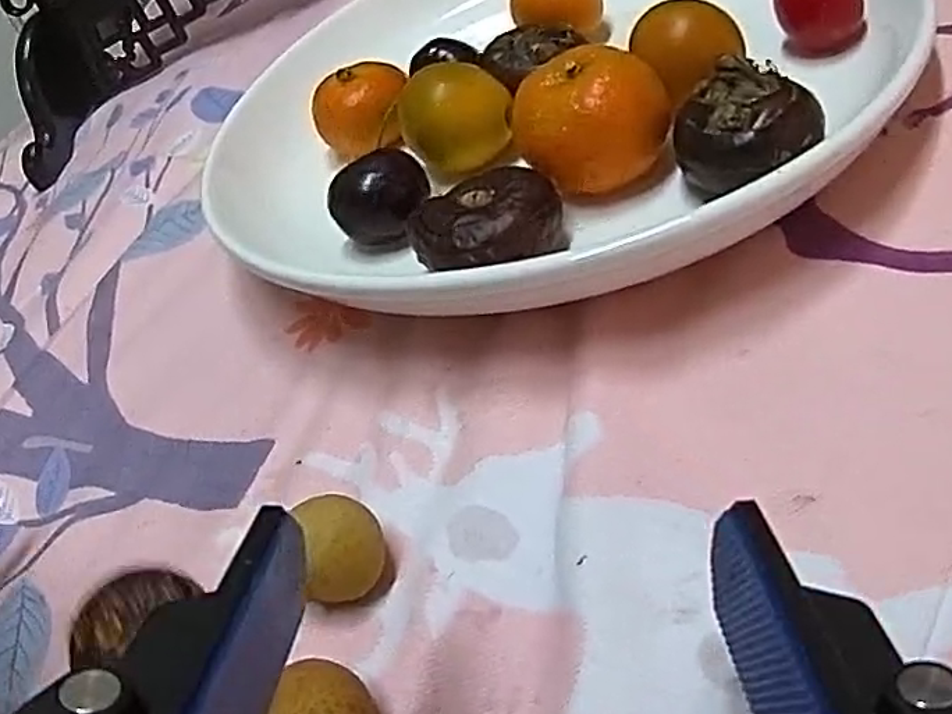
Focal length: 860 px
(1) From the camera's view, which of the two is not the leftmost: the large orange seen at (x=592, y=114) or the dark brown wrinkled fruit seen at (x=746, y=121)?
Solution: the dark brown wrinkled fruit
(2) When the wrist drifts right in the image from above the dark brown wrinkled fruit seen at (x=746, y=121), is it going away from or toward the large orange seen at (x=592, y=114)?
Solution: away from
